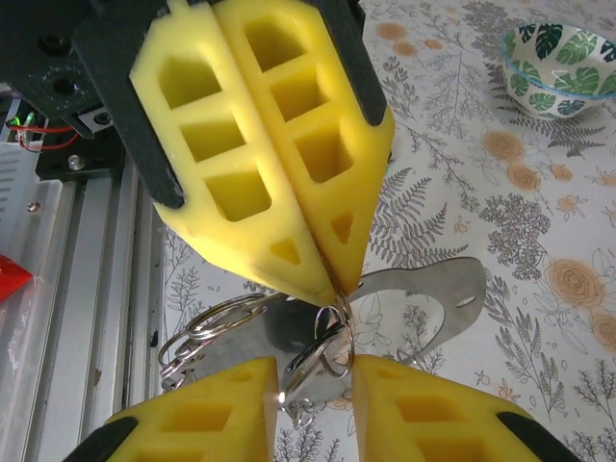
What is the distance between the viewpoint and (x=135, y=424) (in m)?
0.06

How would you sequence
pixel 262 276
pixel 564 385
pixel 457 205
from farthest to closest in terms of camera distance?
1. pixel 457 205
2. pixel 564 385
3. pixel 262 276

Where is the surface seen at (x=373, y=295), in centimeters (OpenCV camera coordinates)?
(4.6, 4.7, 27.6)

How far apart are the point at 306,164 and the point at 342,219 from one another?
0.57 inches

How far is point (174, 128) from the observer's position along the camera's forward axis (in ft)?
0.23

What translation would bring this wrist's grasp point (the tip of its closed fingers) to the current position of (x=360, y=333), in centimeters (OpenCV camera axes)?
(3.3, 3.6, 16.7)

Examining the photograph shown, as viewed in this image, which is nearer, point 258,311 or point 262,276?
point 262,276

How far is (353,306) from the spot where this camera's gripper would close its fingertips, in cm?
18.1

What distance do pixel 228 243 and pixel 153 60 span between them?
0.04 meters

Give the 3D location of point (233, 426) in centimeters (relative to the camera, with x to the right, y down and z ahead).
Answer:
(-1.3, 3.2, 6.1)

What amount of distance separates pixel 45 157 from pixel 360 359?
1.162 ft

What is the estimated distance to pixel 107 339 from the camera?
25.6 centimetres

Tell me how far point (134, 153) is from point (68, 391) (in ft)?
0.77

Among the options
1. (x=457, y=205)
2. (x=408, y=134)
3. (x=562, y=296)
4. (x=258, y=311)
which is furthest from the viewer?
(x=408, y=134)

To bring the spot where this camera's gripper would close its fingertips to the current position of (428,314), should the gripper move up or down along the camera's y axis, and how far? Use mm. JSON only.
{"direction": "down", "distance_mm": 24}

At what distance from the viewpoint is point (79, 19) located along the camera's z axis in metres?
0.08

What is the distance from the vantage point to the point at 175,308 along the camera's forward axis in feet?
0.87

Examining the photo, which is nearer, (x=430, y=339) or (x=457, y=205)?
(x=430, y=339)

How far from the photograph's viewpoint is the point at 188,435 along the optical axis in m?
0.06

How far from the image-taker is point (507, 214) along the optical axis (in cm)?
32.0

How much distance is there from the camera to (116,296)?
0.893 feet

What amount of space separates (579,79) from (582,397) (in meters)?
0.33

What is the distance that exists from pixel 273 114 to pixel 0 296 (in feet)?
0.93

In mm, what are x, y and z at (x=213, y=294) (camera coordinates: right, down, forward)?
(-71, 46, 273)

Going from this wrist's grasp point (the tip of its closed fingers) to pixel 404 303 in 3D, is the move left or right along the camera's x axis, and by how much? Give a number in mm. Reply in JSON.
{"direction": "right", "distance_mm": 67}

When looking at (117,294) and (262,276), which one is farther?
(117,294)

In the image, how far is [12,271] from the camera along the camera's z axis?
0.26 meters
